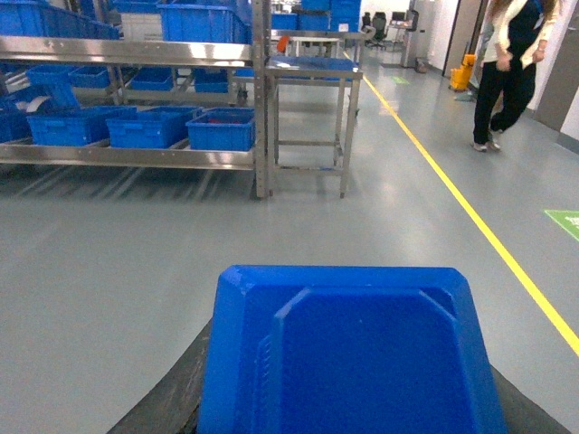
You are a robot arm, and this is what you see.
**Question:** Find the distance between point (338, 305) and point (60, 121). (in m)
**Answer:** 2.48 m

**Question:** Depth estimate for point (206, 16), please. (in m)
**Answer:** 1.72 m

**Question:** In terms of distance from the camera, by what margin does point (177, 146) exceed point (214, 350)? (in m)
**Answer:** 2.07 m

